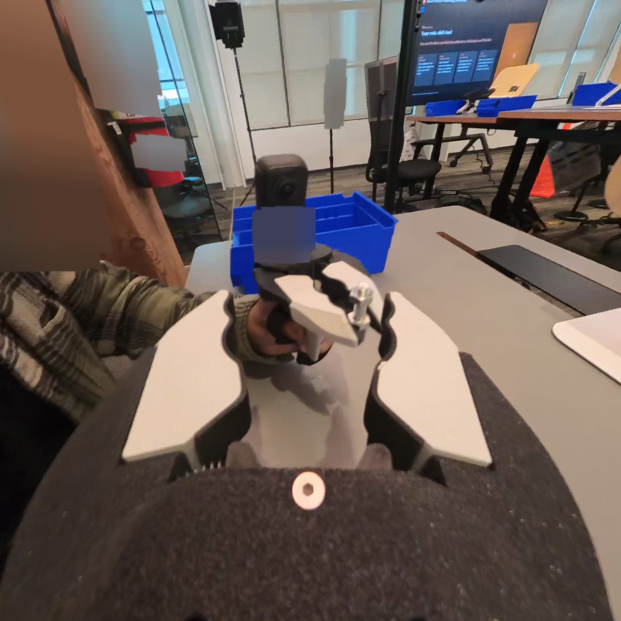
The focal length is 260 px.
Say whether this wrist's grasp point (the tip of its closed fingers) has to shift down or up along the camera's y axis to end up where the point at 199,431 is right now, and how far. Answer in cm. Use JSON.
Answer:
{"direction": "down", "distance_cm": 3.8}

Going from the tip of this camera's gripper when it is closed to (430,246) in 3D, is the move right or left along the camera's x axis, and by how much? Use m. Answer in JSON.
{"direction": "right", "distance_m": 0.267}

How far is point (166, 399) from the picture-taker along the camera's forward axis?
2.75 inches

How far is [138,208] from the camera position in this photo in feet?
2.087

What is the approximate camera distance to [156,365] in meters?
0.080

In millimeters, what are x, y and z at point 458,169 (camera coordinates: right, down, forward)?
(2461, -2348, 4333)

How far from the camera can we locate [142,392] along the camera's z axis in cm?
7.2

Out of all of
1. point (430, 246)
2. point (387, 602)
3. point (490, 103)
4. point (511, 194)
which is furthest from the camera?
point (511, 194)

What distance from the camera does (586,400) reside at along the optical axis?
0.275 metres

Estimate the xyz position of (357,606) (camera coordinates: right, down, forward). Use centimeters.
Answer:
(0.7, 4.2, 3.7)

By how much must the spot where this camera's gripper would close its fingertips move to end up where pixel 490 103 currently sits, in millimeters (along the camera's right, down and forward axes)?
(1330, -1522, 1779)

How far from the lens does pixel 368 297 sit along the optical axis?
0.155 m

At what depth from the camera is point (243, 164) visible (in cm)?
439.7

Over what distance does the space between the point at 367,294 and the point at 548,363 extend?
0.309 meters

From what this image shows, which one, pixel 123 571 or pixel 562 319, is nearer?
pixel 123 571

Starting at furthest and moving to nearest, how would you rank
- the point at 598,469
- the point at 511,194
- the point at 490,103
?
1. the point at 511,194
2. the point at 490,103
3. the point at 598,469

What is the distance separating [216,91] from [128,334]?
15.500 ft

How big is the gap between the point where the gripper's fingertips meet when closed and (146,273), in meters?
0.717

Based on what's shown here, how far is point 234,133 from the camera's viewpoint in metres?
4.012

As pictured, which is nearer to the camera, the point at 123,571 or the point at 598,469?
the point at 123,571

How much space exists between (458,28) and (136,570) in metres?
4.926

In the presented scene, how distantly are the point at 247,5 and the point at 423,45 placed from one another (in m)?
2.398

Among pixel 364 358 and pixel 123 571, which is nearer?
pixel 123 571

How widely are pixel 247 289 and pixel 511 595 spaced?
45.4cm

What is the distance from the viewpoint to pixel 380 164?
220.8 centimetres

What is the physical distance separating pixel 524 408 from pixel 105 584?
35.2 cm

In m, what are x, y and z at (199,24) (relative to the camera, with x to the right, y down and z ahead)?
(-1.411, -3.622, 3.299)
